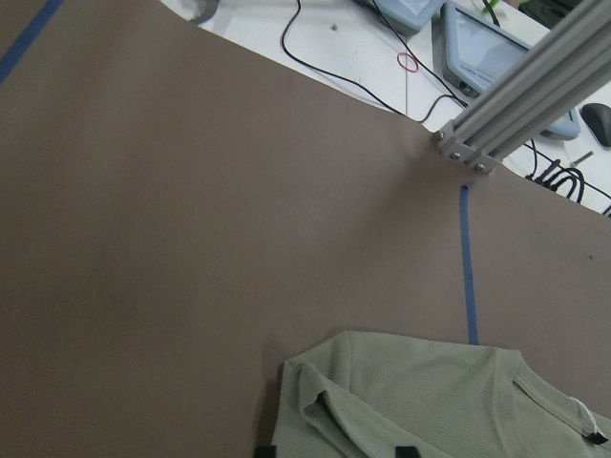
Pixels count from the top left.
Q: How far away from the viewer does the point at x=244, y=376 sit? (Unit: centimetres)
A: 27.5 centimetres.
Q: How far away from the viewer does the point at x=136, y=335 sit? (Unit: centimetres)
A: 25.9 centimetres.
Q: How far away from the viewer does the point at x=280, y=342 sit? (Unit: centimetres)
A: 29.5 centimetres.
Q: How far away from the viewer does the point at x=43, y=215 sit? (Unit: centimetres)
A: 26.7 centimetres.
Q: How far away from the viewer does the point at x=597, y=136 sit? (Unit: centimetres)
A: 89.8 centimetres.
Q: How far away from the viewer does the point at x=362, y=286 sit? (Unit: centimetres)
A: 34.4 centimetres.
